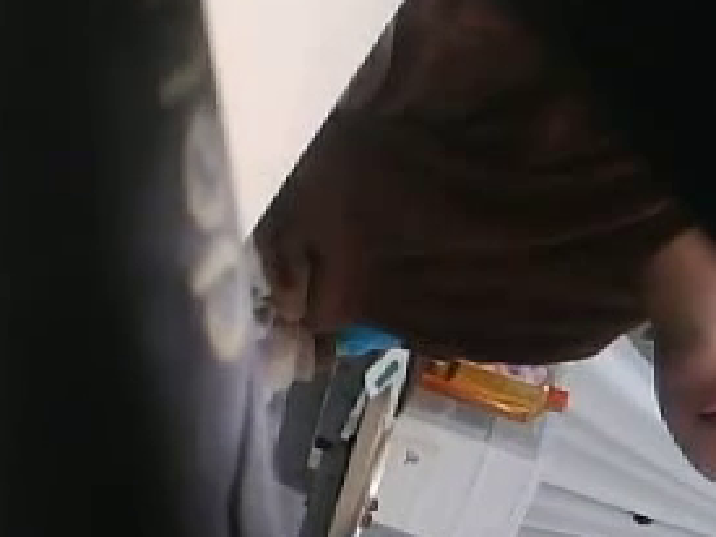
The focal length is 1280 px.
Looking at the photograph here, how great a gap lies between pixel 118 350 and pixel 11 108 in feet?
0.045

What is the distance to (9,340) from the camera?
6.3 centimetres

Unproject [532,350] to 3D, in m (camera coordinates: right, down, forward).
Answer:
(0.150, 0.072, 1.153)

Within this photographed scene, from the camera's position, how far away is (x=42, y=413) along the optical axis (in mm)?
65

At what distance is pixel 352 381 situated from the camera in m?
1.581

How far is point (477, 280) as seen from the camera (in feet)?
3.576

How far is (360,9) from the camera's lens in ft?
1.764

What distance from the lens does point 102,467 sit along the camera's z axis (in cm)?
6.7

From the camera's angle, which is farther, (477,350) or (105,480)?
(477,350)

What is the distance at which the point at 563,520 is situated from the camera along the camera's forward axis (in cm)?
241.3

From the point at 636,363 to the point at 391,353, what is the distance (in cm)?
68.4

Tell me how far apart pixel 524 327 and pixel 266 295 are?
0.230m

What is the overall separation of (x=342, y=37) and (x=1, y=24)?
18.38 inches

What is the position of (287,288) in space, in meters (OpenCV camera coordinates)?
(-0.063, 0.018, 1.165)

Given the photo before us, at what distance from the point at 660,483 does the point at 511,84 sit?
1.509 meters

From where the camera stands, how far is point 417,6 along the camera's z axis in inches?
35.04

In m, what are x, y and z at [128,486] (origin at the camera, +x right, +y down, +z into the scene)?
(-0.012, 0.012, 0.068)

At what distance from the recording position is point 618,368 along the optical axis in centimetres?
209.9

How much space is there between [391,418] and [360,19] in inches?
47.77
